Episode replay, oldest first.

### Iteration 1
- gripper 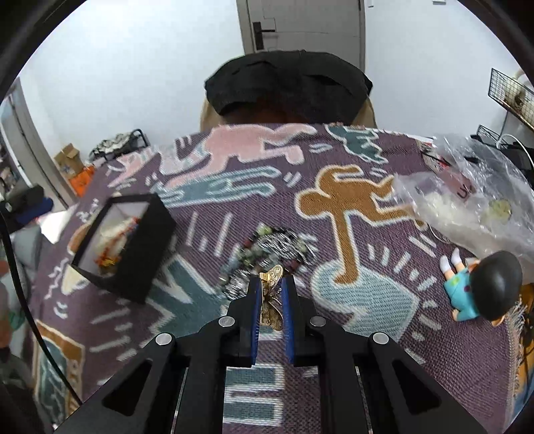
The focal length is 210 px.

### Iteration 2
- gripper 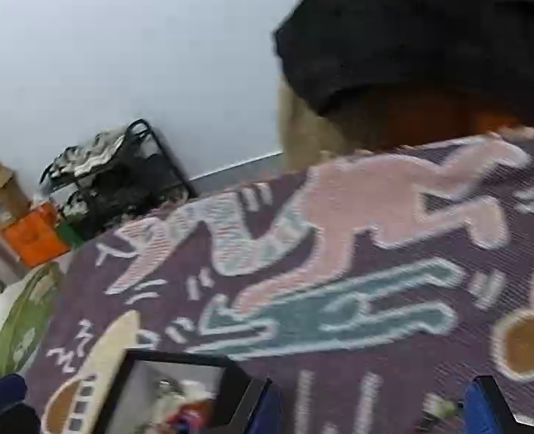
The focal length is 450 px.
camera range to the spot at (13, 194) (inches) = 92.1
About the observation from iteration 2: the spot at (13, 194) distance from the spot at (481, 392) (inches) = 107.6
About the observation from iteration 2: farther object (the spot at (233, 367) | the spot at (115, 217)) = spot at (115, 217)
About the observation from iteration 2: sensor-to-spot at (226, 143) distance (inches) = 78.1
